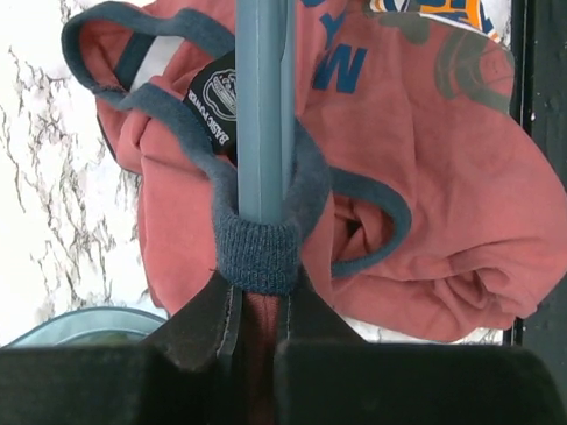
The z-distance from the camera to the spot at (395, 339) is 30.4 centimeters.
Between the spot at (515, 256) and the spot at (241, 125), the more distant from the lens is the spot at (515, 256).
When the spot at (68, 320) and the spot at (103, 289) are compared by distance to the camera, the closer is the spot at (68, 320).
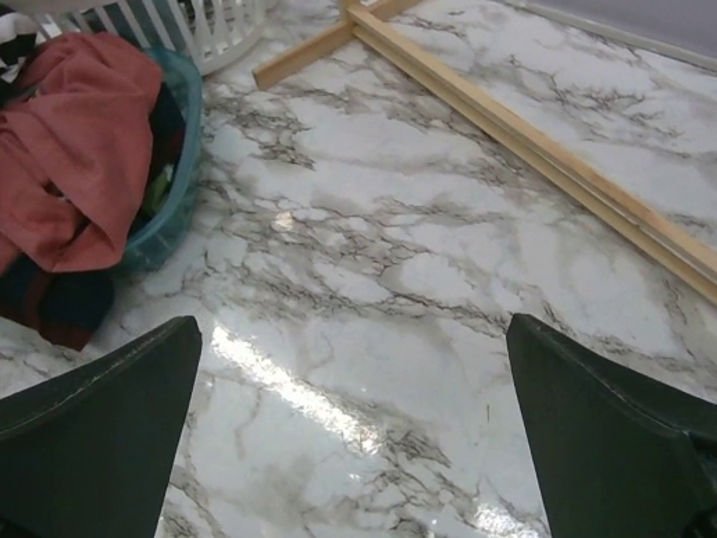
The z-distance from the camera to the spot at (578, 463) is 9.9 centimeters.
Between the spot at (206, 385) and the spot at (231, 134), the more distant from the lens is the spot at (231, 134).
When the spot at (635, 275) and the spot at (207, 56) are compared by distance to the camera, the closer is the spot at (635, 275).
